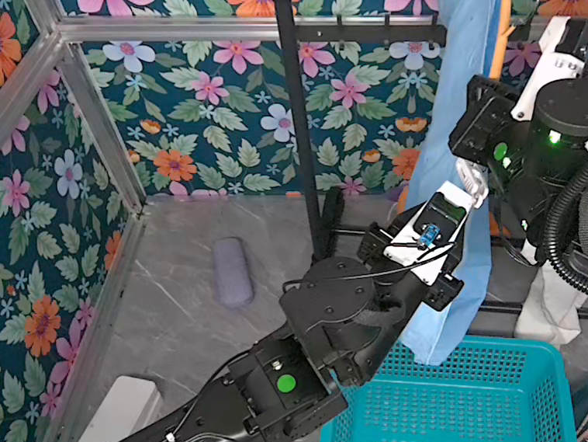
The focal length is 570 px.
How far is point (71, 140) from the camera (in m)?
1.036
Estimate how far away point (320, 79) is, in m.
1.040
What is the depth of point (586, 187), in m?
0.391
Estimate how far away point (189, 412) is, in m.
0.444
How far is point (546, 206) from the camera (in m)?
0.399
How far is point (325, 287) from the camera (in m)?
0.428
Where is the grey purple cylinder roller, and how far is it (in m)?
(228, 252), 1.106 m
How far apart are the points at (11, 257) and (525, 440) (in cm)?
84.8
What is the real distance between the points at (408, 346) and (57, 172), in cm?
72.1
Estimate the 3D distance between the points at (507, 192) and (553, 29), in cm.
15.1
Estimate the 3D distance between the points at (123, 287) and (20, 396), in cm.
26.9
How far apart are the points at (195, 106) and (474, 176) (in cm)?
73.0
